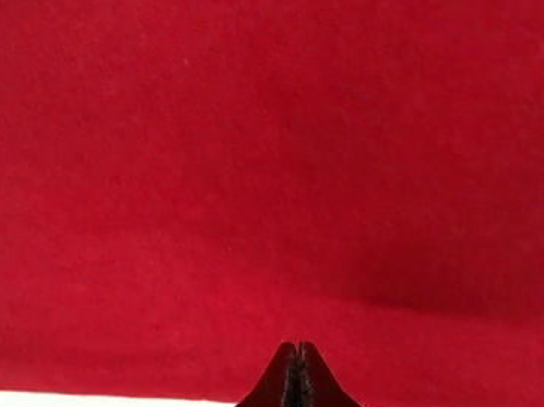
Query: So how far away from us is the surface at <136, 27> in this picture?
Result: About 14.4 cm.
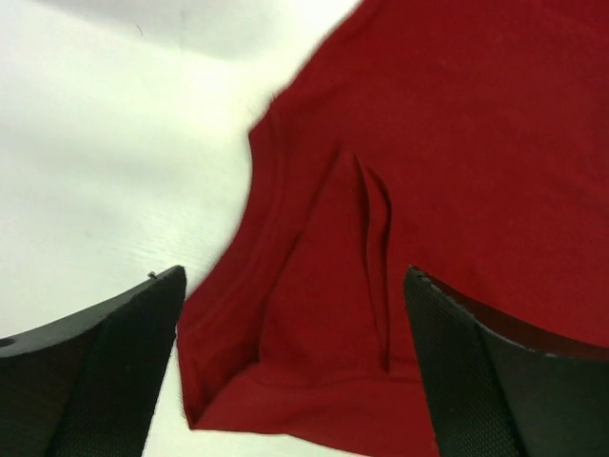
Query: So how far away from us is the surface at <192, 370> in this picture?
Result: About 27.4 cm.
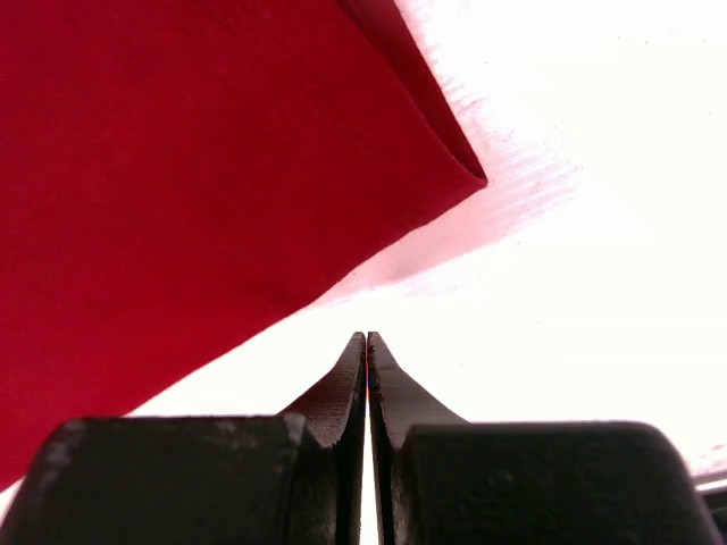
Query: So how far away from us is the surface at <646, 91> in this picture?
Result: About 12.1 cm.
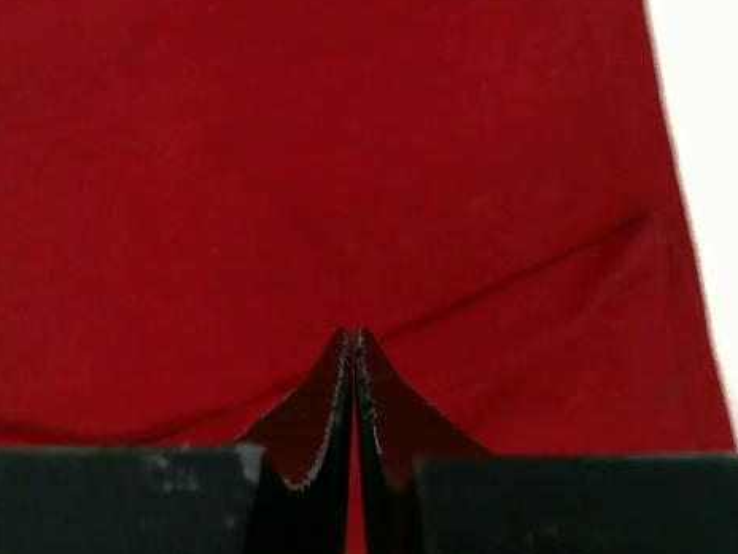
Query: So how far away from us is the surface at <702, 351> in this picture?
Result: About 26.2 cm.
